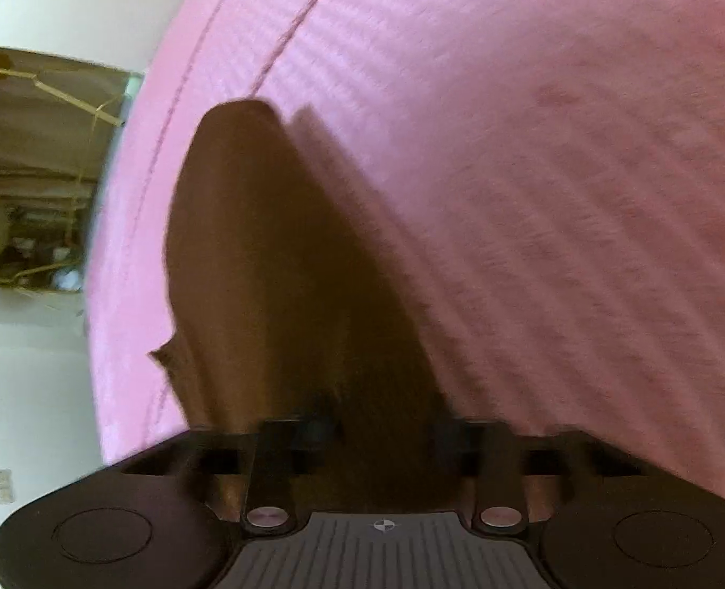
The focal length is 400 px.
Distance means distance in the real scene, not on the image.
Next, the distance between the spot at 677,209 and the spot at 164,209.
60.0 centimeters

How much farther from the viewer is the spot at 240,64 than the spot at 317,97?
13.3 centimeters

In this picture, how far from the camera is the spot at 677,209?
11.1 centimeters

Distance from camera: which is greater, the spot at 164,209 or the spot at 570,270?
the spot at 164,209

Work out how far the spot at 603,410 is from the camera's viewpoint.
12.7 centimeters

Along the viewing direction, how far away is the spot at 665,50?
10.9 centimeters

Distance, the spot at 603,410 to the spot at 665,50?
15.8 centimeters

